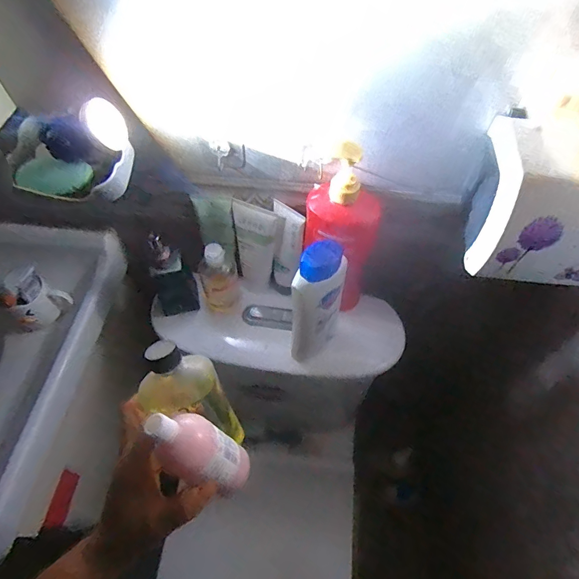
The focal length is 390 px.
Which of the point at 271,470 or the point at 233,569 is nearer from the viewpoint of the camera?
the point at 233,569

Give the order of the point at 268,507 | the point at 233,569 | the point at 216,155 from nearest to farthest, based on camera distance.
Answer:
the point at 216,155 → the point at 233,569 → the point at 268,507

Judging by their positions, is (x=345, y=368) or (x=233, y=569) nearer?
(x=345, y=368)

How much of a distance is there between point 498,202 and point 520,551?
1.819 feet

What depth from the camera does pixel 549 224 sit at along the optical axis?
1.240ft

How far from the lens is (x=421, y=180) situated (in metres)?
0.499

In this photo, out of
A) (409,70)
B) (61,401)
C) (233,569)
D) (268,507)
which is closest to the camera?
(409,70)

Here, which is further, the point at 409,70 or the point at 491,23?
the point at 409,70

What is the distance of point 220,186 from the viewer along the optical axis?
1.753 feet

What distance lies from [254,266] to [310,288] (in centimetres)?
20.0

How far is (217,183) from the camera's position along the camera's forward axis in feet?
1.735

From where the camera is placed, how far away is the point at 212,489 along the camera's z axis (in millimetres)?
292

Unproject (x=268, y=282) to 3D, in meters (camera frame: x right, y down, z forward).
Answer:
(-0.035, -0.011, 0.649)

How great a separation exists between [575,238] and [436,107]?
19.5 cm

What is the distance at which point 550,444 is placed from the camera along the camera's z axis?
593 millimetres

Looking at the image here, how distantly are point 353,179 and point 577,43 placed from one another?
0.749 ft

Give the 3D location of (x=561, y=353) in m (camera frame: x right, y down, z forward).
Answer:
(0.420, 0.098, 0.596)

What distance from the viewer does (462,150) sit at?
1.477 ft

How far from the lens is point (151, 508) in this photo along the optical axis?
0.287 metres

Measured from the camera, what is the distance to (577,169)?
28.2 cm

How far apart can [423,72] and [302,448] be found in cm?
74.0

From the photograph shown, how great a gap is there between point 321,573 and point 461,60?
2.691ft

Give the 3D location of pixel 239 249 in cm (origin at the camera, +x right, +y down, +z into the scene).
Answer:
(-7.8, -6.3, 61.5)
